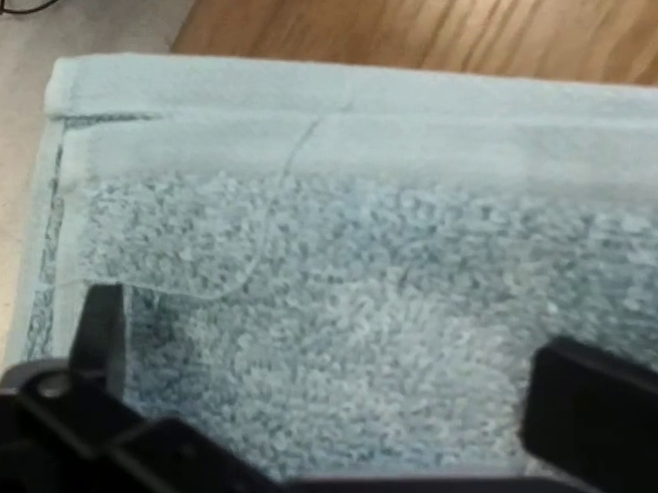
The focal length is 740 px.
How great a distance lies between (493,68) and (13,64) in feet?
3.23

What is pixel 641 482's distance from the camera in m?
0.13

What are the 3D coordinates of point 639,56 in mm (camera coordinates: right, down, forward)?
(62, -39, 161)

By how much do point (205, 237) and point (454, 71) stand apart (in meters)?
0.07

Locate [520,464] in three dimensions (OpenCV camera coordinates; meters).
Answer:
(0.037, 0.043, 0.156)

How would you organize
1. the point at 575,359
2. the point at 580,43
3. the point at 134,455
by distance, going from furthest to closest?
the point at 580,43
the point at 575,359
the point at 134,455

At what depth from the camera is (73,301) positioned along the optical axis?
0.15m

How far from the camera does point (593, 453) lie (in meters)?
0.14

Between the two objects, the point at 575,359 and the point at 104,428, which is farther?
the point at 575,359

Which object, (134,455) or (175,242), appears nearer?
(134,455)

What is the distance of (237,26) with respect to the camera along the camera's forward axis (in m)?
0.18

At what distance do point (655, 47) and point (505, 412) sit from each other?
79 mm

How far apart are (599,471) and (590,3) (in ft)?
0.31

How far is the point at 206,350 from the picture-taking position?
0.508 feet

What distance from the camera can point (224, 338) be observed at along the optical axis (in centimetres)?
15.4

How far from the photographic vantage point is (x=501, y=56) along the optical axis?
168mm

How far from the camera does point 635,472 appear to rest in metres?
0.13

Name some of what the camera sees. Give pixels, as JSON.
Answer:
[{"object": "pale blue cloth", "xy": [405, 267]}]
